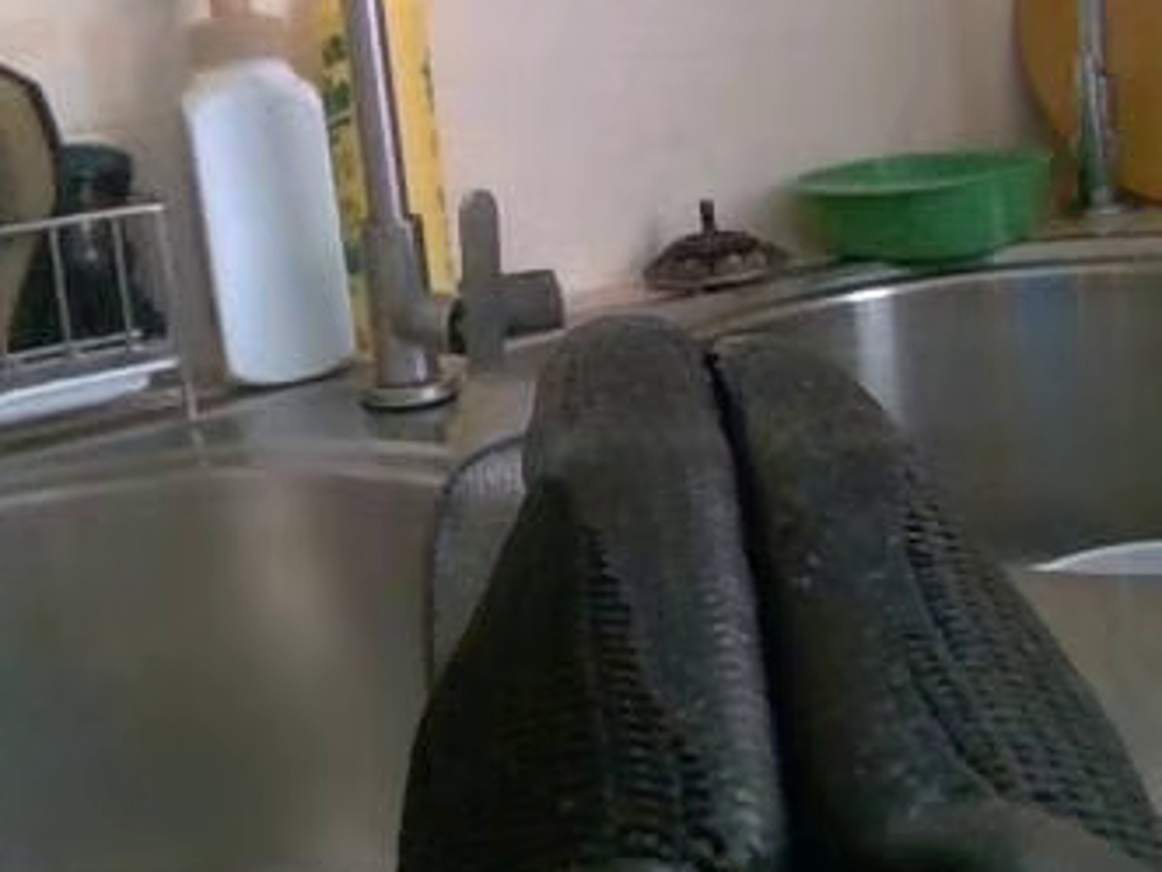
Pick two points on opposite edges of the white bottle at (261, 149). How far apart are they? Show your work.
Actual span ≈ 5.1 cm
Endpoints: (195, 161), (326, 139)
Apparent span = √((326 − 195)² + (161 − 139)²) = 133 px
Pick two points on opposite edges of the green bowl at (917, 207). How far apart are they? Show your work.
Actual span ≈ 12.0 cm
Endpoints: (815, 214), (1045, 200)
Apparent span = √((1045 − 815)² + (214 − 200)²) = 230 px
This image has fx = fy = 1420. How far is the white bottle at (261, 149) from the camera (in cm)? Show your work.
Depth = focal length × actual span / apparent span = 1420 × 5.1 / 133 = 54.5 cm
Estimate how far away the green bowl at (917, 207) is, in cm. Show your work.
Depth = focal length × actual span / apparent span = 1420 × 12.0 / 230 = 74.1 cm
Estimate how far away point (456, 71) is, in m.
0.665
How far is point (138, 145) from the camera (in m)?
0.583
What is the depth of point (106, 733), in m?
0.475
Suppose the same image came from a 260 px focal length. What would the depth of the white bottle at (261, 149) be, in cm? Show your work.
Depth = focal length × actual span / apparent span = 260 × 5.1 / 133 = 10.0 cm
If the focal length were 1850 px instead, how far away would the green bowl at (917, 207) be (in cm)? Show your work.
Depth = focal length × actual span / apparent span = 1850 × 12.0 / 230 = 96.5 cm
